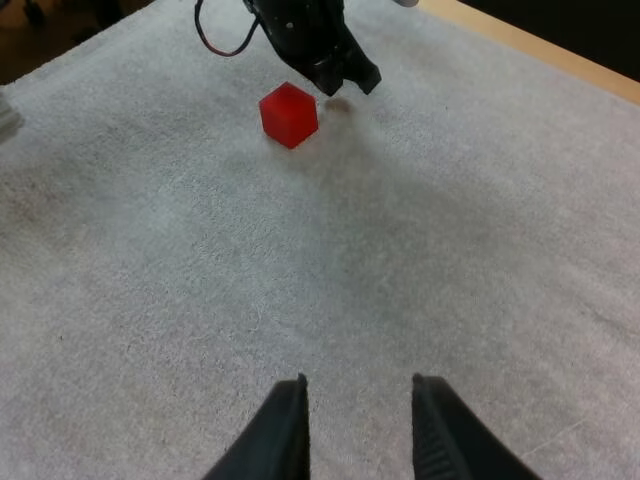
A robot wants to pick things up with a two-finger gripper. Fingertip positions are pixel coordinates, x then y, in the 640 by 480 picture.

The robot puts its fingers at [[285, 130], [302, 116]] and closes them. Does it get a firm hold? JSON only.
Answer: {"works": false, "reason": "too_narrow"}

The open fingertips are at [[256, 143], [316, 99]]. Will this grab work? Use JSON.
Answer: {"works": true}

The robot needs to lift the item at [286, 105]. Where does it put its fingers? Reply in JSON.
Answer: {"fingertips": [[251, 111], [318, 141]]}

